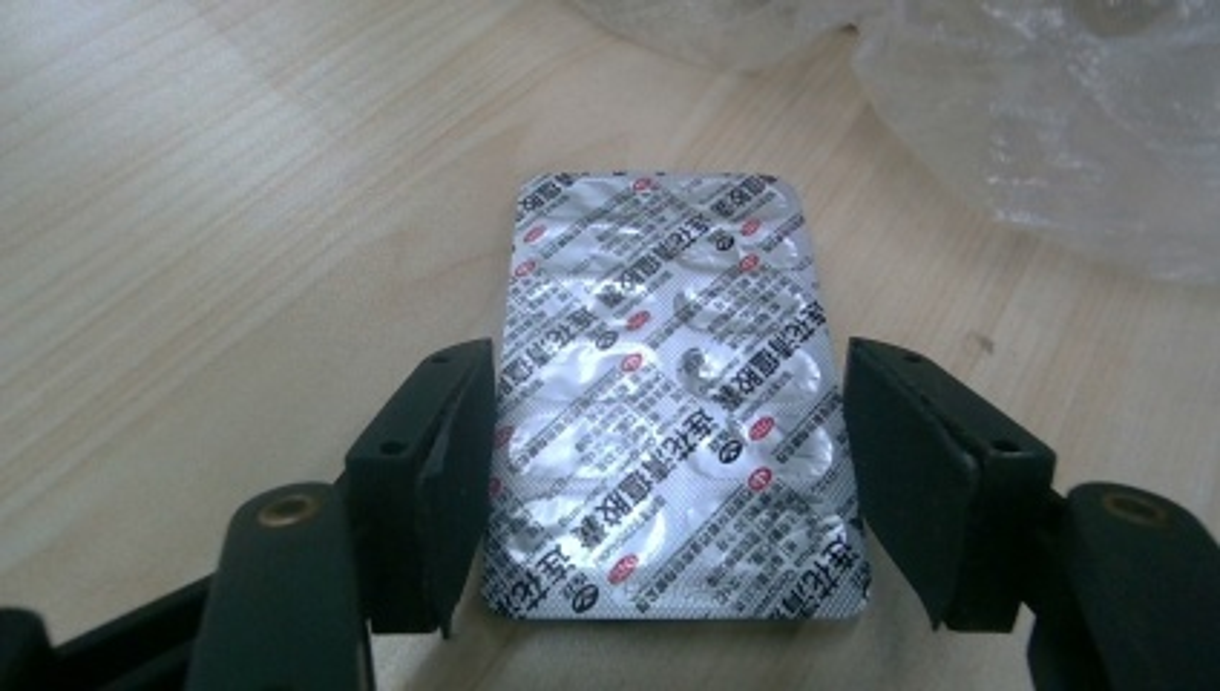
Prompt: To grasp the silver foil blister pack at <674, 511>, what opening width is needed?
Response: 4.9 cm

